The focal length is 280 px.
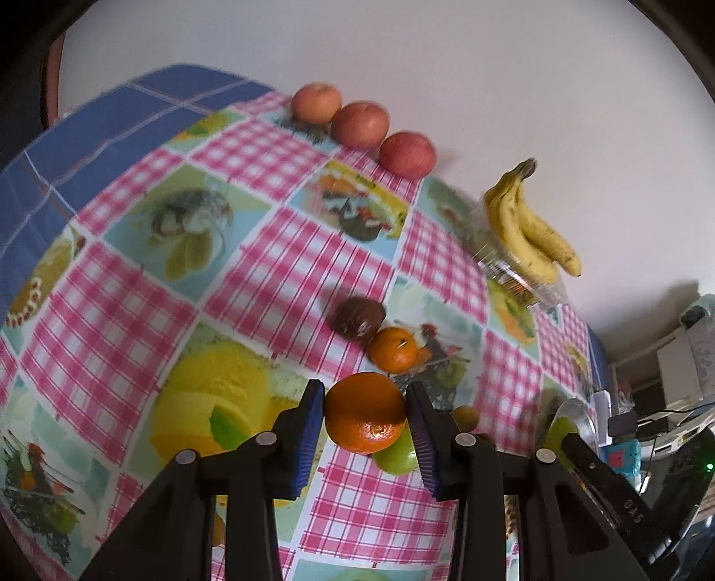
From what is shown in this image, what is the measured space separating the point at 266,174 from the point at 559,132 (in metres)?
0.423

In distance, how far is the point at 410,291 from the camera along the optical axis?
254mm

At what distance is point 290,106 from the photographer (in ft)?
1.056

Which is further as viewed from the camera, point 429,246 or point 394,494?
point 429,246

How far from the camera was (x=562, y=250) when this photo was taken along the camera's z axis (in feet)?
1.025

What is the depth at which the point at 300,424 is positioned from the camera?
8.0 centimetres

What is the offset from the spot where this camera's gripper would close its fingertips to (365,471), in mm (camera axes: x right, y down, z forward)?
(3, 75, 39)

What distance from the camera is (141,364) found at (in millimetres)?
130

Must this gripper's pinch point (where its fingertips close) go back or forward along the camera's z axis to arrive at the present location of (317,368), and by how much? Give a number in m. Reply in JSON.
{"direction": "forward", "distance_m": 0.057}

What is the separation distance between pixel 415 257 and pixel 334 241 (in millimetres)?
88

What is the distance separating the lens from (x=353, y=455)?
0.172 meters

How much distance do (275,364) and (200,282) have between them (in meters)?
0.081

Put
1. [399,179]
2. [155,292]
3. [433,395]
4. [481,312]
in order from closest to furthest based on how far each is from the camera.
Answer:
[155,292] → [433,395] → [481,312] → [399,179]

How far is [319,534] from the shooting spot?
0.444 ft

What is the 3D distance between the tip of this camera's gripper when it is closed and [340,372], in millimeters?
66

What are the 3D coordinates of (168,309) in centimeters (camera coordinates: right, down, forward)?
(-13.1, -0.3, 15.3)

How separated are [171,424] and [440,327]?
0.234m

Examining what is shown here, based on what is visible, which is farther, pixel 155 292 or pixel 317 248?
pixel 317 248

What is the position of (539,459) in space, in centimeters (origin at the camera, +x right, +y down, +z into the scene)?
(5.0, 4.1, 5.7)

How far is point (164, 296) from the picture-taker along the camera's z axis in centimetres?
15.4

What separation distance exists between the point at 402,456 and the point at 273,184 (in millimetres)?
254

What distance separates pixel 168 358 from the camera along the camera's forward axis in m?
0.141

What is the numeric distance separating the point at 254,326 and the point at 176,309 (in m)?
0.058

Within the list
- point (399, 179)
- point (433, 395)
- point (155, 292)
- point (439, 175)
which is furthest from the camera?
point (439, 175)

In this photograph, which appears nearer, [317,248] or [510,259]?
[317,248]

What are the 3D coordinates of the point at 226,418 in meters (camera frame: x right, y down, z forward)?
(-0.083, 0.064, 0.145)

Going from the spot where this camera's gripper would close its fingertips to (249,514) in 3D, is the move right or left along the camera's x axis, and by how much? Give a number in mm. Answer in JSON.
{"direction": "left", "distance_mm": 24}
